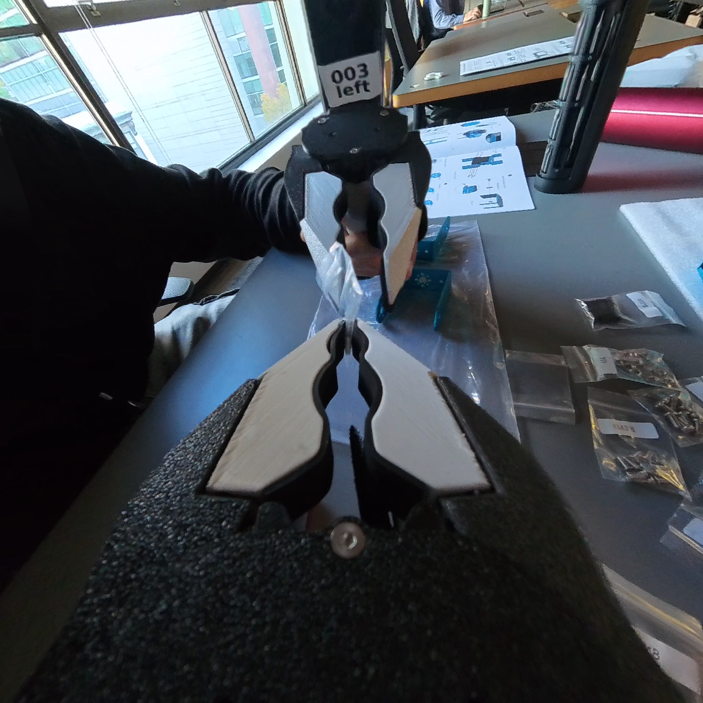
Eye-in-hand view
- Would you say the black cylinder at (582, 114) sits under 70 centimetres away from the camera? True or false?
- True
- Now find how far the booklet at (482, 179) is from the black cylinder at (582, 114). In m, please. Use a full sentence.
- The distance of the black cylinder at (582, 114) from the booklet at (482, 179) is about 0.133 metres.
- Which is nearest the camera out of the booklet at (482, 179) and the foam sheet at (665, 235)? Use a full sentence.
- Looking at the booklet at (482, 179) and the foam sheet at (665, 235), the camera sits closer to the foam sheet.
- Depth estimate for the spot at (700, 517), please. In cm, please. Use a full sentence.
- From the lens, the spot at (700, 517) is about 15.0 centimetres away.
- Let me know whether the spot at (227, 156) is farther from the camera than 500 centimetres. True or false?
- False
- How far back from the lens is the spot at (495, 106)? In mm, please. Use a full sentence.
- Seen from the camera, the spot at (495, 106) lies at a depth of 902 millimetres.
